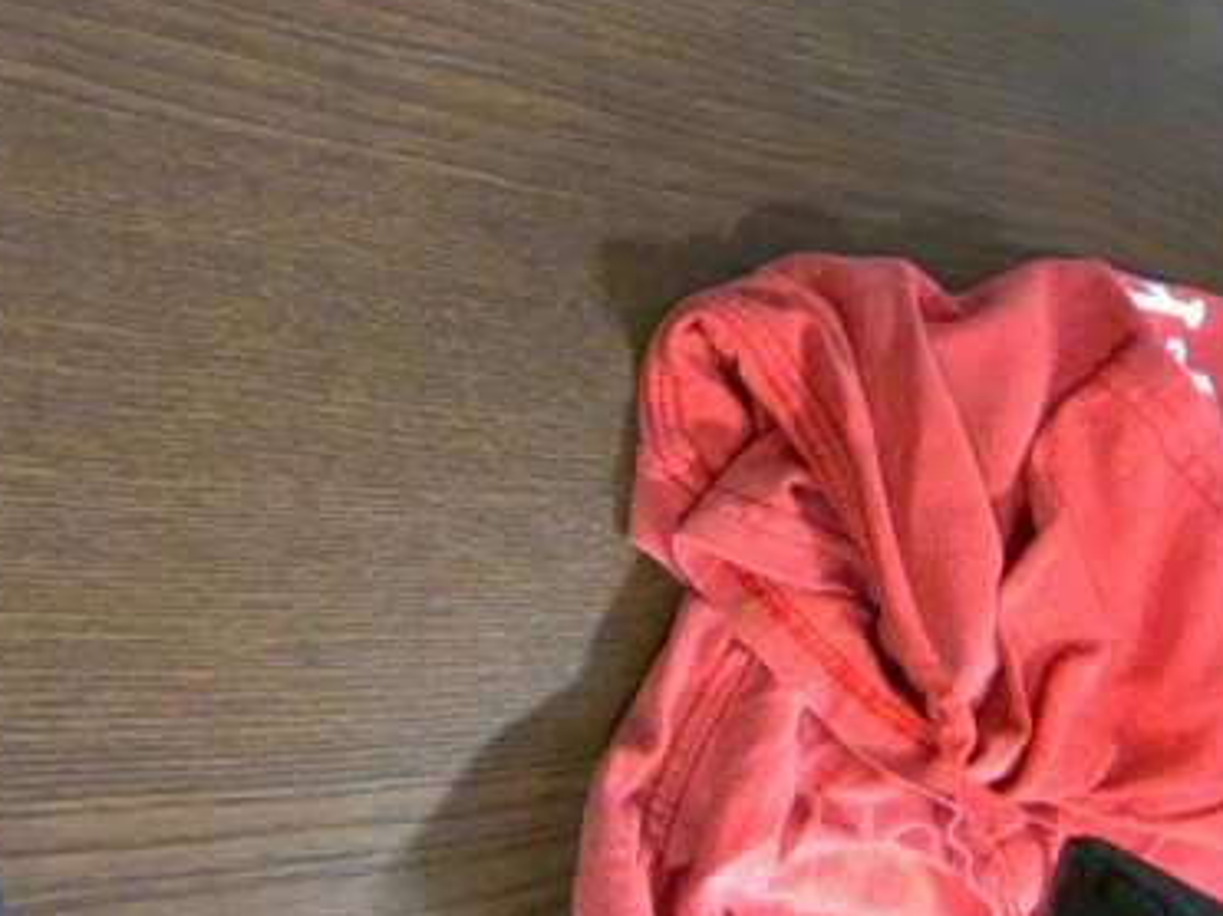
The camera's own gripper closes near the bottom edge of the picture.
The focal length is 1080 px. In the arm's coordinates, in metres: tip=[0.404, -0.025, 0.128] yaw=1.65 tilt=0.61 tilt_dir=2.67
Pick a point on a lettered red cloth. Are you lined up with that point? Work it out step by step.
Lettered red cloth: at (1129, 591)
Where the gripper would land if lowered vertically: (298, 716)
Offset right in the picture ≈ 0.215 m
Offset up in the picture ≈ 0.028 m
Picture right, in the arm's axes = (cos(yaw), sin(yaw)) = (cos(1.65), sin(1.65)) = (-0.079, 0.997)
Picture up, in the arm's axes = (-sin(yaw), cos(yaw)) = (-0.997, -0.079)
Move = offset right × picture right + offset up × picture up = 0.215 × (-0.079, 0.997) + 0.028 × (-0.997, -0.079) = (-0.045, 0.212) m
Goal = tip + move = (0.404, -0.025) + (-0.045, 0.212) = (0.359, 0.187) m
Distance to move = √((-0.045)² + 0.212²) = 0.217 m
Lined up (within 0.02 m)? 0.217 ≥ 0.02, so no
